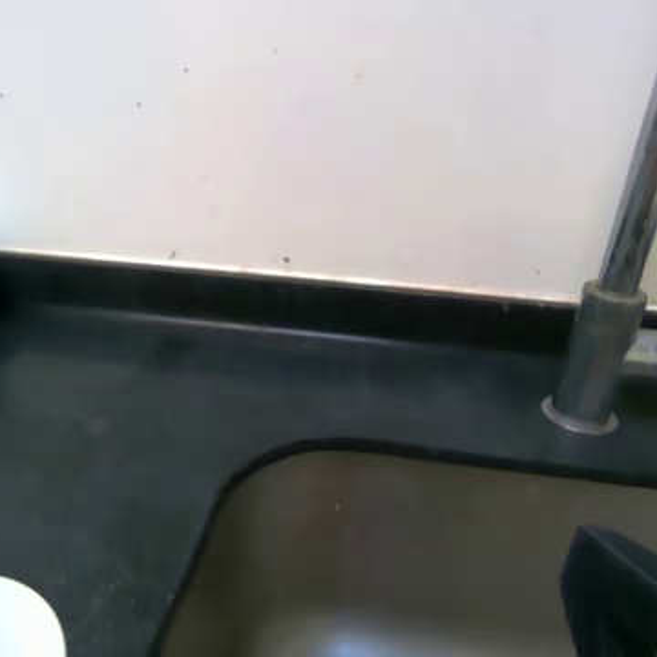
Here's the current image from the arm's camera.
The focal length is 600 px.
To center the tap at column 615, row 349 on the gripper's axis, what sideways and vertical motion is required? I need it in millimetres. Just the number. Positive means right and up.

[213, -115]

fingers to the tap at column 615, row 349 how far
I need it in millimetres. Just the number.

356

